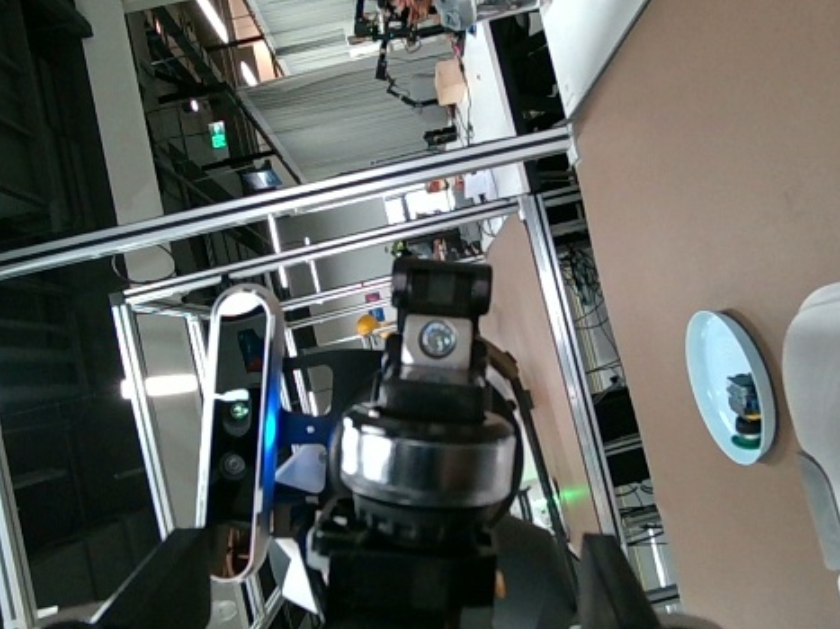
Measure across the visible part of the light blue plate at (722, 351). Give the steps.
Real size ≈ 17.6 cm
Edges: (706, 311), (756, 461)
Size in pixels = √((756 − 706)² + (461 − 311)²) = 158 px
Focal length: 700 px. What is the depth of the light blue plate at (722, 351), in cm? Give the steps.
Distance from the camera = focal length × real size ÷ size in pixels = 700 × 17.6 ÷ 158 = 78.0 cm
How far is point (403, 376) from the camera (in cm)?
19.9
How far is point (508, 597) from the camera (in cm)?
30.4
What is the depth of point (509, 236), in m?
2.31
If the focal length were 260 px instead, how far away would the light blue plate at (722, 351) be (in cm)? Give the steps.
Distance from the camera = focal length × real size ÷ size in pixels = 260 × 17.6 ÷ 158 = 29.0 cm
